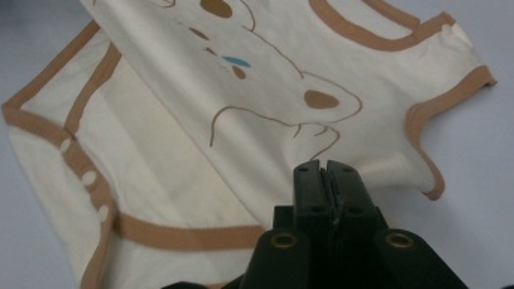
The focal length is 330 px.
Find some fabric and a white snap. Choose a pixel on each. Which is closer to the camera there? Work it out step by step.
Fabric: pixel (318, 101), depth: about 21.2 cm
White snap: pixel (89, 177), depth: about 18.6 cm
Comparison: 18.6 < 21.2
Closer to the camera: white snap
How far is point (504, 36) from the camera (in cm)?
24.1
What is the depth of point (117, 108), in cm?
21.4
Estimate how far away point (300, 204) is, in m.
0.083
